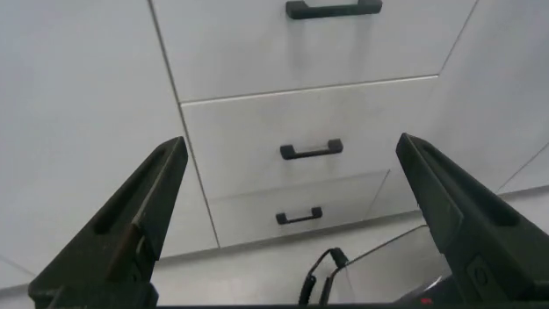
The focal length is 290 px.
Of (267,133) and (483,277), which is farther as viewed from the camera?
(267,133)

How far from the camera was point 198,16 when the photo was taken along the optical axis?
30.9 centimetres

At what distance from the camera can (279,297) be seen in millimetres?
721

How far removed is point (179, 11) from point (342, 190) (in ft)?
1.555

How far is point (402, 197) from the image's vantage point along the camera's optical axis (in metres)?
0.706

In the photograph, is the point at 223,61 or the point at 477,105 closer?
the point at 223,61

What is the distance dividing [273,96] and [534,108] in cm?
53.0

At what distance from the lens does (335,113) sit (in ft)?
1.525

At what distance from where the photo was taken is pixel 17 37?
0.917 ft

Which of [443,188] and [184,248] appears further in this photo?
[184,248]

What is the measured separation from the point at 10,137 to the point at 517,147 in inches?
36.42

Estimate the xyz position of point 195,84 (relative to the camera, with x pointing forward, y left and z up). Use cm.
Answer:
(36.8, 10.1, 8.9)

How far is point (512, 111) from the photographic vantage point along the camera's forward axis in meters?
0.559

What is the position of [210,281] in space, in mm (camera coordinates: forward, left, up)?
(741, 167, -330)

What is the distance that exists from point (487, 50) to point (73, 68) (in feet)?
1.862

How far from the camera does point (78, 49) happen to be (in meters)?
0.301

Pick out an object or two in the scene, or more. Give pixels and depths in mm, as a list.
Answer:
- drawers [309,111]: 449 mm

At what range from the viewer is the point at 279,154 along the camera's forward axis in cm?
50.4
